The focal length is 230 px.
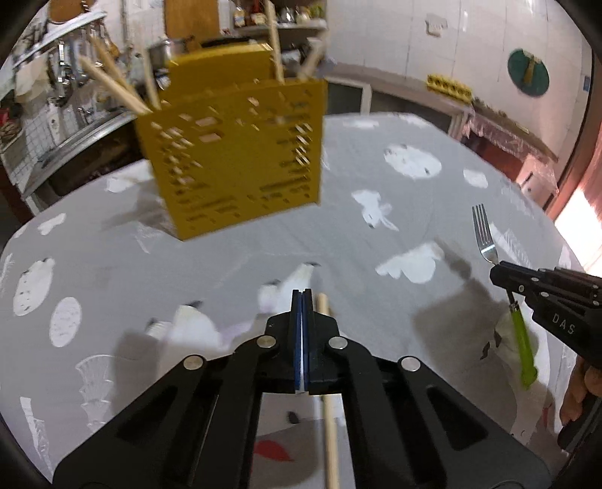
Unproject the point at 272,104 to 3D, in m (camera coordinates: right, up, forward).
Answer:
(-0.022, 0.101, 0.152)

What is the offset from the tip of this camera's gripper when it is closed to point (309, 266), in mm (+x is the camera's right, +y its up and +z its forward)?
(7, 13, 56)

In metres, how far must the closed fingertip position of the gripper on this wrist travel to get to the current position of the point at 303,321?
0.038

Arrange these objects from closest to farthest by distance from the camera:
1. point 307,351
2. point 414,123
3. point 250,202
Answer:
point 307,351 < point 250,202 < point 414,123

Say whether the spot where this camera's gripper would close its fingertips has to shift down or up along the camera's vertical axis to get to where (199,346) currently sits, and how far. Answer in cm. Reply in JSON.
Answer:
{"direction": "down", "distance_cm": 4.0}

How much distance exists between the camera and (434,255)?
0.195 m

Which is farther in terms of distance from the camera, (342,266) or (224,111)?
(342,266)

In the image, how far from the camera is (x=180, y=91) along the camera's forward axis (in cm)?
16.4

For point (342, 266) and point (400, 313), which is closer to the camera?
point (400, 313)

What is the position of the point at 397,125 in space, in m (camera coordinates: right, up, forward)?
(0.197, 0.233, 0.406)

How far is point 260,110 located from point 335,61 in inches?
71.72

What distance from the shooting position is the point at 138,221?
0.216 m

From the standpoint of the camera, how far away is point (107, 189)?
255 millimetres

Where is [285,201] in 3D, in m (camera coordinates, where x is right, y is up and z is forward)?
(-0.016, 0.037, 0.225)

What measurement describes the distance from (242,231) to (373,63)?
68.91 inches

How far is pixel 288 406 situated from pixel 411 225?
19.9 centimetres

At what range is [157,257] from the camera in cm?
18.7

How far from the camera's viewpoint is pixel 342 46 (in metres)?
1.283

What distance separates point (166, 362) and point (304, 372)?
121 millimetres

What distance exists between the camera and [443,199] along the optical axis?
0.254m

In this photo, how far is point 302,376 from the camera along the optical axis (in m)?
0.069

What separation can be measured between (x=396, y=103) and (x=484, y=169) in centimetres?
86.6

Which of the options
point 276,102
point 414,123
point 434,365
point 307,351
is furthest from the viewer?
point 414,123

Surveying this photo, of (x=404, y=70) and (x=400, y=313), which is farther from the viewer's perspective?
(x=404, y=70)

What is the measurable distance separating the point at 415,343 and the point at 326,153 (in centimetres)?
26.1

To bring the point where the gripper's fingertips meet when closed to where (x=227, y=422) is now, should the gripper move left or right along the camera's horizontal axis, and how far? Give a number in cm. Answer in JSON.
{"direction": "left", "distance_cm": 1.7}

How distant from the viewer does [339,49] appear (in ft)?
4.303
